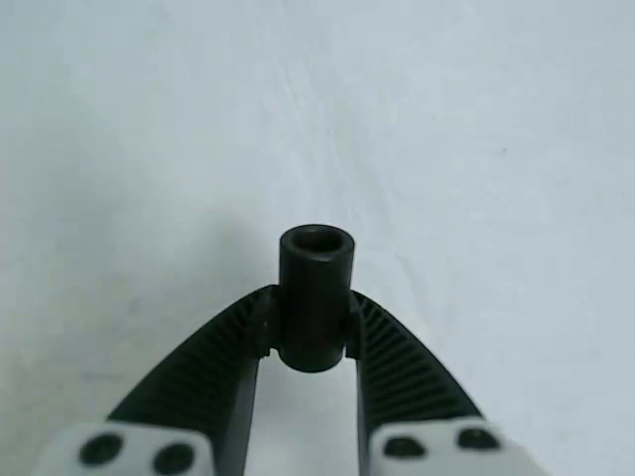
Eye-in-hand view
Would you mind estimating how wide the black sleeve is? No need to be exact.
20 mm
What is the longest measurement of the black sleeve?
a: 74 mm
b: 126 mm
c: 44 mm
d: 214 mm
c
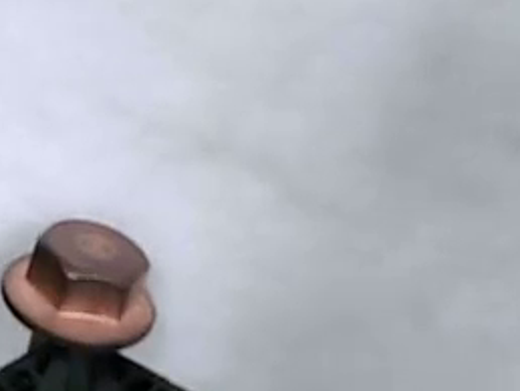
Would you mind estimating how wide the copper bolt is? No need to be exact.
19 mm
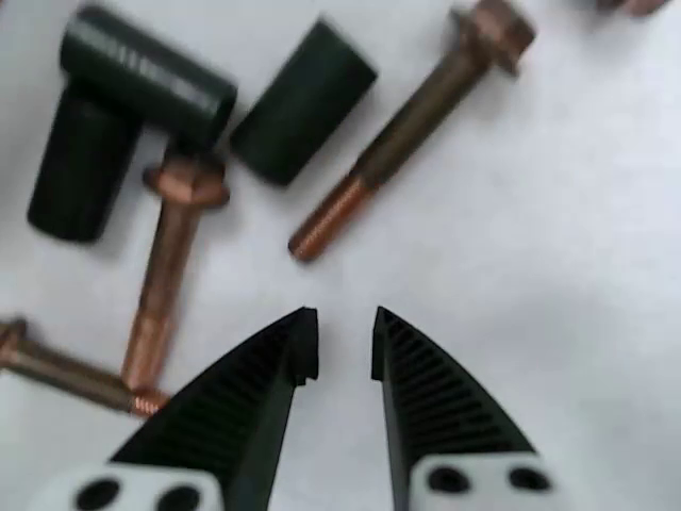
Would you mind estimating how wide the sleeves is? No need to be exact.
18 mm
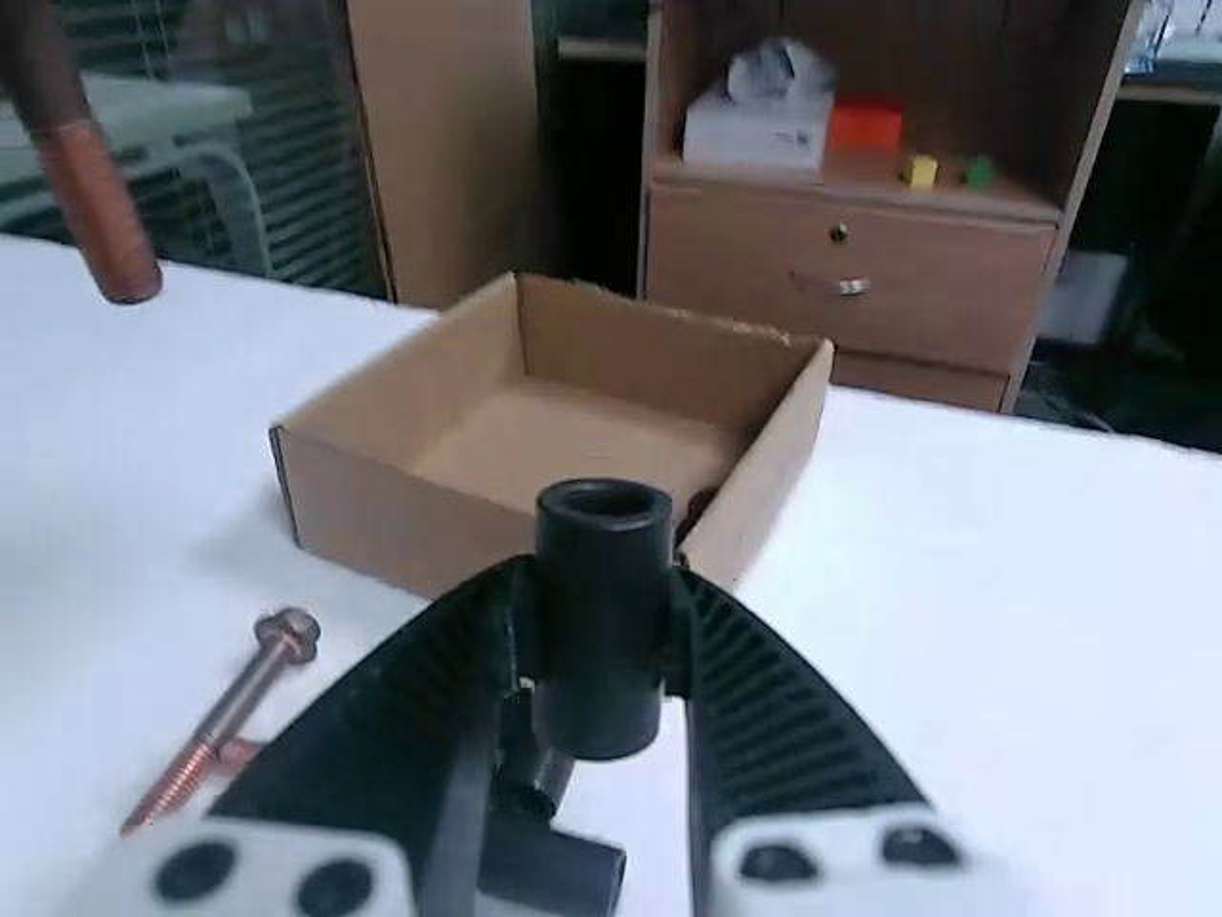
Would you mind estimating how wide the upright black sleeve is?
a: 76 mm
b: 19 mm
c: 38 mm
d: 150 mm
b
